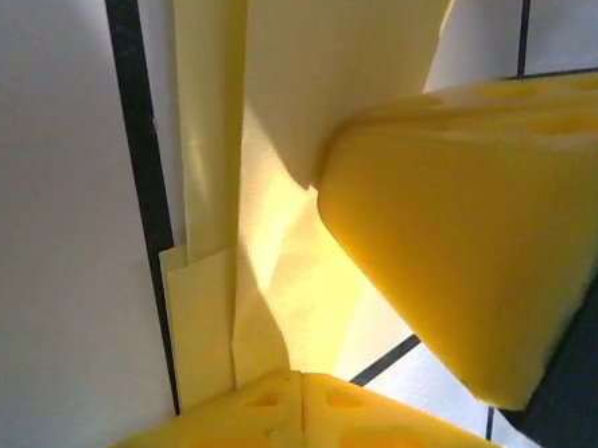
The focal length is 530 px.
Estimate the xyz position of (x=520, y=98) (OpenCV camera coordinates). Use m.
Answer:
(0.033, -0.019, 0.080)

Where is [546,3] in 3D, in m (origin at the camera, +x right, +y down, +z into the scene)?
(0.061, -0.054, 0.129)

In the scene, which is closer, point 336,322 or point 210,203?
point 210,203

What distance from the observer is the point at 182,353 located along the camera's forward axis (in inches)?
3.01

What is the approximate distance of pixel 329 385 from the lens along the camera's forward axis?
0.280 feet

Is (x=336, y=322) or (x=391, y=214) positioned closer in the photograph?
(x=391, y=214)

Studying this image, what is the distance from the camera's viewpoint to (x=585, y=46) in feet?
0.500

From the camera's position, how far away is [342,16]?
78 mm

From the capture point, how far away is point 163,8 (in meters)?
0.062

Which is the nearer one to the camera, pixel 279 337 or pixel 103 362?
pixel 103 362

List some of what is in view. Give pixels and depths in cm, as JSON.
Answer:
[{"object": "paper", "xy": [330, 28], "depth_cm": 7.7}]

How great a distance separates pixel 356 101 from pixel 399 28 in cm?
1.5

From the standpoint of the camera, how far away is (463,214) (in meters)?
0.063

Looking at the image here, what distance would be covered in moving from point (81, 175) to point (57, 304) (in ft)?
0.051

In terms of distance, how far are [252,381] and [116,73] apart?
52 mm

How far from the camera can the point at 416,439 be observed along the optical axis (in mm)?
71

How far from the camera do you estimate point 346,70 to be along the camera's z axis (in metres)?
0.082
